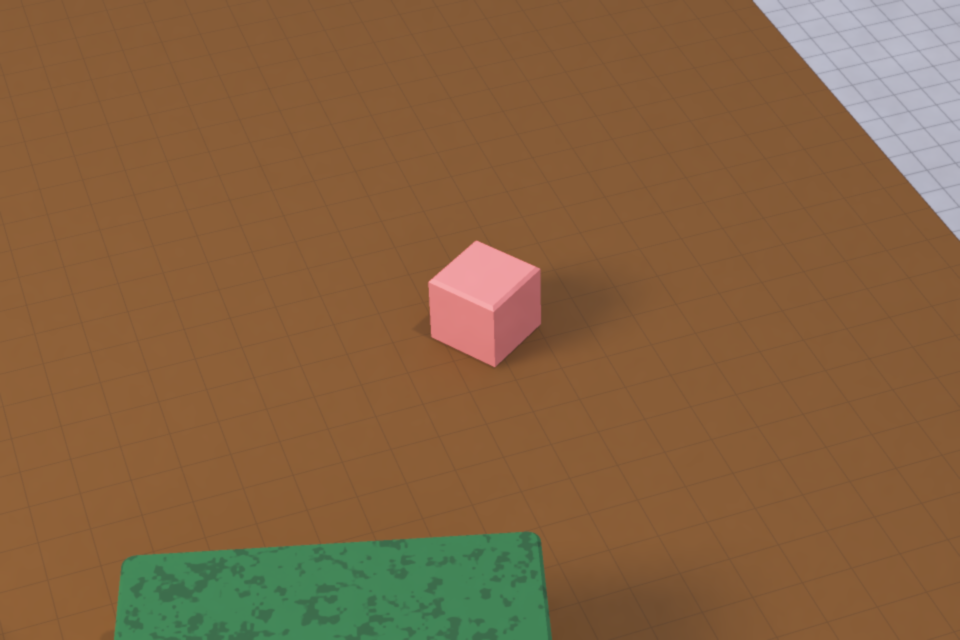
distance camera to the cube seen at (x=485, y=303): 23 inches
the spot at (x=516, y=519) depth (from camera): 22 inches
depth margin the spot at (x=464, y=509) over the spot at (x=142, y=630): 3 inches
the spot at (x=844, y=241) depth estimate: 26 inches
closer to viewer the spot at (x=224, y=606) vs the spot at (x=414, y=479): The spot at (x=224, y=606)
measured depth of the spot at (x=394, y=399): 24 inches
estimated 3D distance, the spot at (x=844, y=241) to the spot at (x=142, y=630): 11 inches
